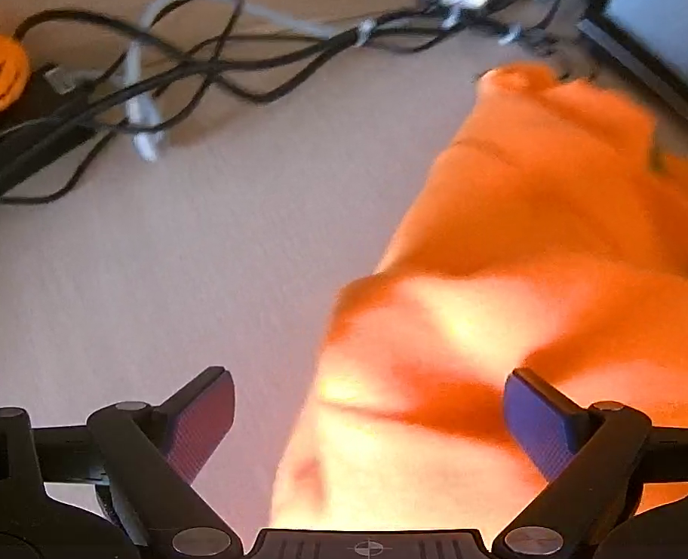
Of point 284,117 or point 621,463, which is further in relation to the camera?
point 284,117

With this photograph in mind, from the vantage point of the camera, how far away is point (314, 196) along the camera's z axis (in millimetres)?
286

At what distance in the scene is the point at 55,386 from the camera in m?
0.219

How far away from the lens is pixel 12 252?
253 mm

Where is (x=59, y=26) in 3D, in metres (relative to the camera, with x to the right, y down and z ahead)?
(-0.171, -0.146, 0.281)

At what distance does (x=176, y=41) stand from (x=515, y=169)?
0.236 m

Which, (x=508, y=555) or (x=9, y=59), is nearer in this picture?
(x=508, y=555)

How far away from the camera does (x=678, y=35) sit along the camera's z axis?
0.319 meters

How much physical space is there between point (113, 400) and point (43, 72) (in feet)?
0.654

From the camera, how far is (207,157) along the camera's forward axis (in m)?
0.296

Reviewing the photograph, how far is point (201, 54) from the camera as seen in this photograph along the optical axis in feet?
1.109

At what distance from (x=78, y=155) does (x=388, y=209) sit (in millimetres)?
176

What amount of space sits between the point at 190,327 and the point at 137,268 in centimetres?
4.2

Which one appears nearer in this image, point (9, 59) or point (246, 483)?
point (246, 483)

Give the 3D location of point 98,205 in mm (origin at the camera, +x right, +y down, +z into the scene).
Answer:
(-127, -37, 273)

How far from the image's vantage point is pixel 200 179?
28.7cm

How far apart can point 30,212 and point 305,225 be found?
0.148m

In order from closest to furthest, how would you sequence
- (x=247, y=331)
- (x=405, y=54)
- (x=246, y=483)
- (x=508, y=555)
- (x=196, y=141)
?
(x=508, y=555) < (x=246, y=483) < (x=247, y=331) < (x=196, y=141) < (x=405, y=54)

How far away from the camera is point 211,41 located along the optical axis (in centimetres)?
33.5

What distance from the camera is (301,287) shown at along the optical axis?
25.6 centimetres

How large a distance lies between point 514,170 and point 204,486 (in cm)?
17.2

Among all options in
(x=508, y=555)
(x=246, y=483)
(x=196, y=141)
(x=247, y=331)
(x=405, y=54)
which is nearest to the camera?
(x=508, y=555)

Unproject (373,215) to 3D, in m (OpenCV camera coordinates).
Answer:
(0.015, -0.032, 0.281)
